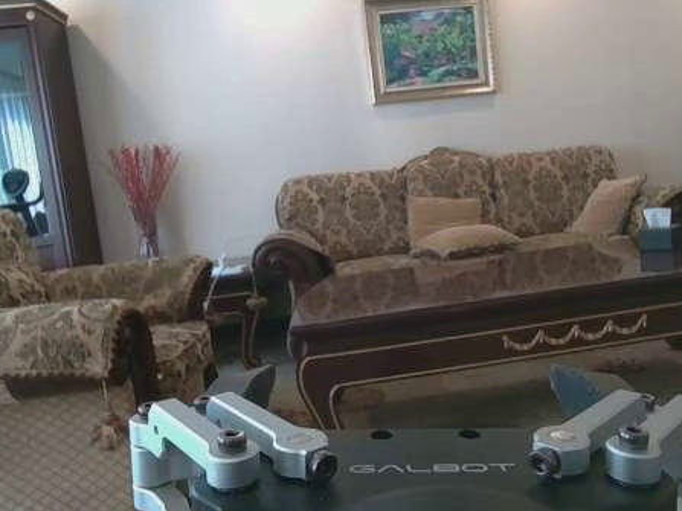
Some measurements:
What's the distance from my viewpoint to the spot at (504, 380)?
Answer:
Depth: 250 centimeters.
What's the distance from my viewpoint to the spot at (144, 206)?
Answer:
Depth: 367 centimeters.
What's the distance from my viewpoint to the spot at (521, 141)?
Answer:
Depth: 386 centimeters.
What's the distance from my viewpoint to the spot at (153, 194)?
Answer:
Depth: 371 centimeters.
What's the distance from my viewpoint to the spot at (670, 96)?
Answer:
Depth: 384 centimeters.
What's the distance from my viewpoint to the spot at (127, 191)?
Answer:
Depth: 363 centimeters.
